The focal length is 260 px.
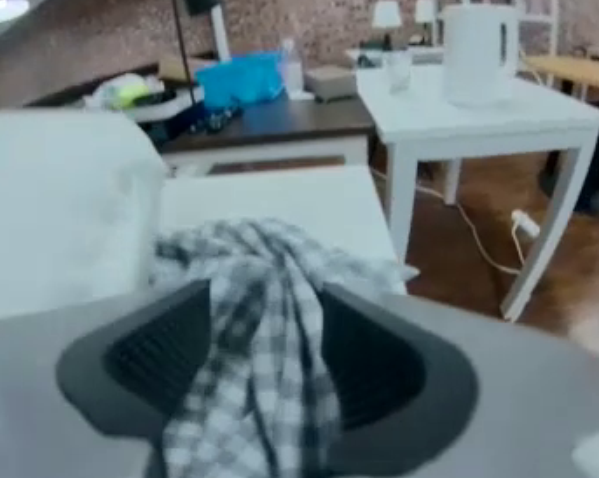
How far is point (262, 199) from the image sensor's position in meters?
0.357

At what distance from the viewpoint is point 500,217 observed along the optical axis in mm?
1312

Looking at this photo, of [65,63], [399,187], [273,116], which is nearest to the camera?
[399,187]

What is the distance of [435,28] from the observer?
1762mm

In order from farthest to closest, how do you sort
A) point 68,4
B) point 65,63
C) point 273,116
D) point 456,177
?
point 65,63
point 68,4
point 456,177
point 273,116

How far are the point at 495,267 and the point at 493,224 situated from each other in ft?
0.992

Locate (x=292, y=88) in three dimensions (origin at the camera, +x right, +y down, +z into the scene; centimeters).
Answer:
(-1.4, -52.0, 81.5)

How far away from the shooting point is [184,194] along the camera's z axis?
0.395 metres

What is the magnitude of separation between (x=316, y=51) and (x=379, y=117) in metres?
2.238

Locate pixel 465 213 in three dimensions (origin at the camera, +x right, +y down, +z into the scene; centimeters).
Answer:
(91.7, -9.4, 137.9)

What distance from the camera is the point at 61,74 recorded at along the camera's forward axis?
2374 mm

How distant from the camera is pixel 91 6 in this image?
5.758 ft

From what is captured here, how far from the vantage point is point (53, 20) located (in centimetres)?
181.2

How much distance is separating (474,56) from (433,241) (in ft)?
3.166

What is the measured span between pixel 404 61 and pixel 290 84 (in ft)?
1.288

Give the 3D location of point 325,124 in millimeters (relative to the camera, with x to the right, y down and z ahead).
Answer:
(65, -257, 565)

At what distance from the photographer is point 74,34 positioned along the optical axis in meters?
1.986

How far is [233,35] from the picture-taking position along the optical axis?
6.805ft

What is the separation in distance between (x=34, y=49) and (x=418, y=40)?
525.8cm

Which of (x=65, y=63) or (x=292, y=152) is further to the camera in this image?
(x=65, y=63)

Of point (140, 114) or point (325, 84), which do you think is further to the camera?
point (325, 84)

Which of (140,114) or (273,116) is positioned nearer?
(140,114)

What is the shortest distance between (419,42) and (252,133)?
2.105 metres
